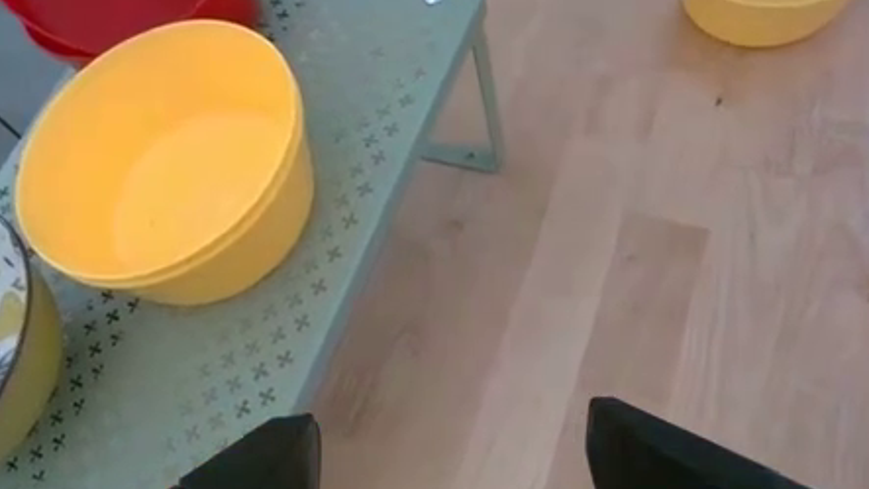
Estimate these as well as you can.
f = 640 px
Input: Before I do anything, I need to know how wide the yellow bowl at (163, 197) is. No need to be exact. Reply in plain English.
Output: Around 11 centimeters across.
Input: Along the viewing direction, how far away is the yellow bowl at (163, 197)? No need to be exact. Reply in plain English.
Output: The camera is 27 centimeters from the yellow bowl at (163, 197).
